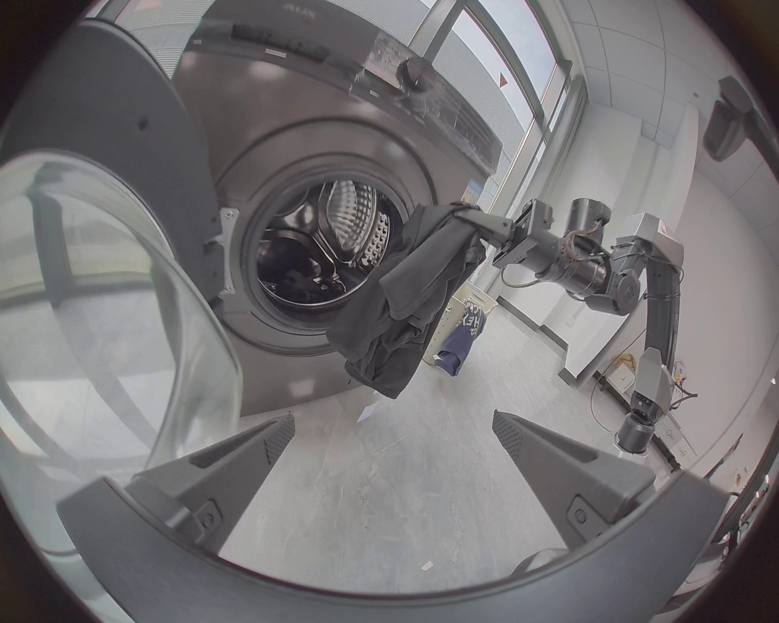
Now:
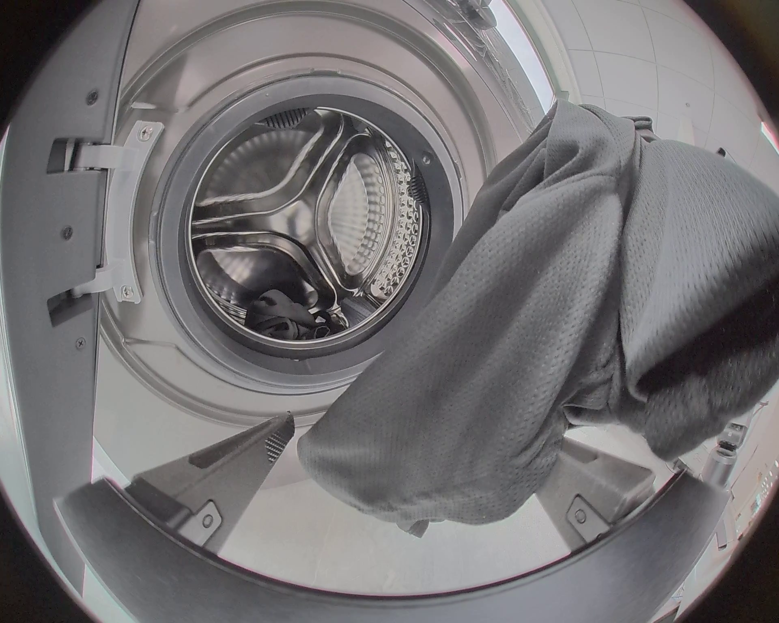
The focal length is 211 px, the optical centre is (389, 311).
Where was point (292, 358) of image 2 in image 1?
[310, 314]
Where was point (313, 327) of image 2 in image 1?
[320, 293]
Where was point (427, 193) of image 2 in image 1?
[388, 211]
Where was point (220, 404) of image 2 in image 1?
[272, 343]
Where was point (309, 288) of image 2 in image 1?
[314, 263]
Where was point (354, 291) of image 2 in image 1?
[349, 263]
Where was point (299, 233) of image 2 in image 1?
[305, 223]
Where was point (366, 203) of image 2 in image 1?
[356, 200]
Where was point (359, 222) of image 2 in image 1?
[350, 213]
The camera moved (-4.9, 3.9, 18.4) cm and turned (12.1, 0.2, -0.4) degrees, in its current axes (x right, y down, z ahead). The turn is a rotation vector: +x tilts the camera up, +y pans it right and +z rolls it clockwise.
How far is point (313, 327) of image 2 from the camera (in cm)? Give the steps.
Match in image 1: (320, 293)
Lens distortion: small
Corrected for the turn = (320, 293) rotated by (-12.1, -0.2, 0.4) degrees = (319, 337)
Shift in y = 337 - 327 = 10 px
Pixels from centre = 337 - 311 = 26 px
Depth = (focal length × move down - pixels from centre × move ahead) / shift = (211 × 3.9 - 26 × 18.4) / 10 = (822.9 - 478.4) / 10 = 344.5 / 10 = 34.5 cm
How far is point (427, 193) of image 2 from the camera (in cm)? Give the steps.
Match in image 1: (388, 211)
Lens distortion: too large to triangulate
Estimated depth ≈ 24.7 cm
